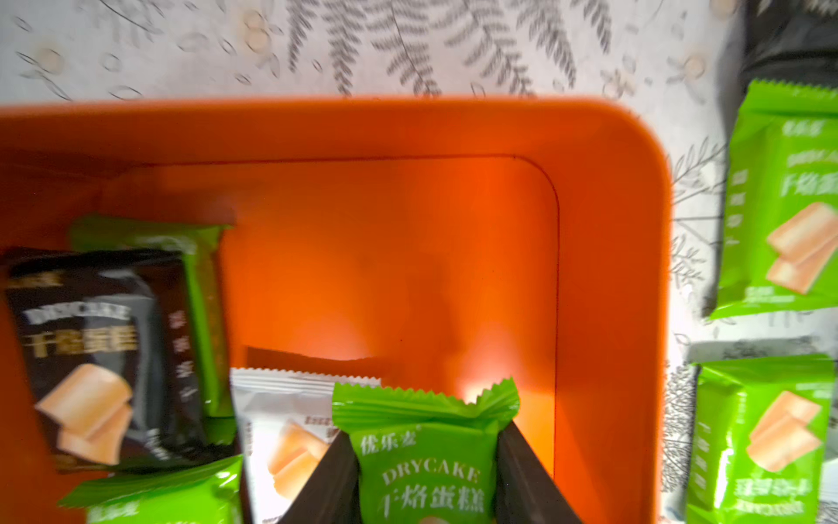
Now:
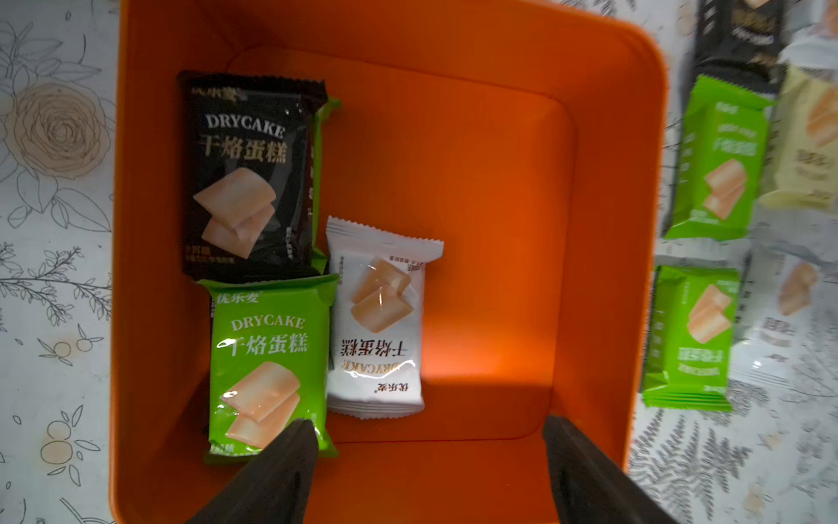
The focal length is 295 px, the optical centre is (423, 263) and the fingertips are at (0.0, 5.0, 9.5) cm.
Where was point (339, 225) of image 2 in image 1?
[246, 375]
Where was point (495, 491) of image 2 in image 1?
out of view
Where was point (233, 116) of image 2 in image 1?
[60, 305]
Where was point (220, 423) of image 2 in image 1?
out of view
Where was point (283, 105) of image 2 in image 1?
[119, 279]
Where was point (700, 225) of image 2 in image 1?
[763, 305]
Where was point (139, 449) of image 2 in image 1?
out of view
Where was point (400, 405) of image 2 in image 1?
out of view
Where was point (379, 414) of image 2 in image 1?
out of view
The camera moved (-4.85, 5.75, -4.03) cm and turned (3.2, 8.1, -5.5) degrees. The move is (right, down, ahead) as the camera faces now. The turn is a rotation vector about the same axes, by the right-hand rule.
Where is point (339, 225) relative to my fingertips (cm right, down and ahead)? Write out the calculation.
Match in image 1: (246, 375)
Lens distortion: small
Without the rotation = (246, 375) rotated by (-3.2, -8.1, 5.5) degrees = (166, 386)
Parallax in x = 166 − 339 = -173 px
Pixels from centre = 166 − 423 = -257 px
Depth = (focal length × move right − pixels from centre × move ahead) / parallax = (295 × (-4.85) − (-257) × (-4.03)) / (-173) = (-1430.75 − 1035.71) / (-173) = -2466.46 / (-173) = 14.3 cm
Right of the camera = (x − centre x) × depth / focal length = (339 − 423) × 14.3 / 295 = -4.1 cm
Down from the camera = (y − centre y) × depth / focal length = (225 − 263) × 14.3 / 295 = -1.8 cm
Offset = (right, down, depth) − fingertips = (-4.1, -1.8, 14.3) − (0.0, 5.0, 9.5) = (-4.1, -6.8, 4.8) cm
Between the fingers? no
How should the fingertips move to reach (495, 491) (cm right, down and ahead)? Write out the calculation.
Match in image 1: out of view, so can't triangulate
Estimated depth ≈ 14.6 cm
Right of the camera ≈ 3.6 cm
Down from the camera ≈ 10.6 cm
Offset = (right, down, depth) − fingertips = (3.6, 10.6, 14.6) − (0.0, 5.0, 9.5) = (3.6, 5.6, 5.1) cm
Between the fingers? no
